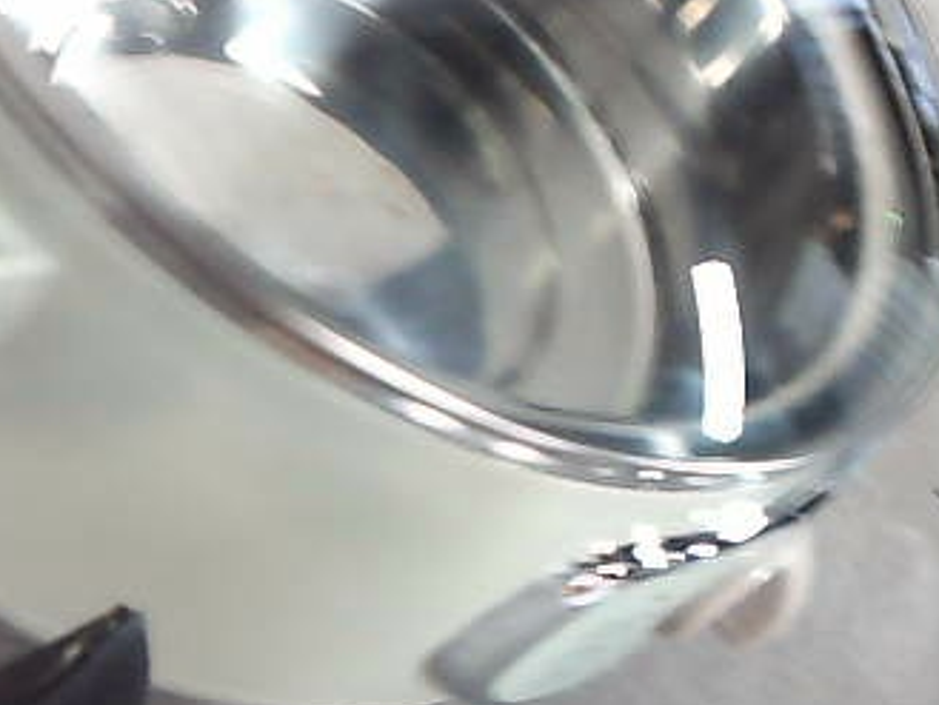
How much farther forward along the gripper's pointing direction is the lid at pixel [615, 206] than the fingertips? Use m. 0.254
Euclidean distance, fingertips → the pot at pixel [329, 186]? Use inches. 10.5
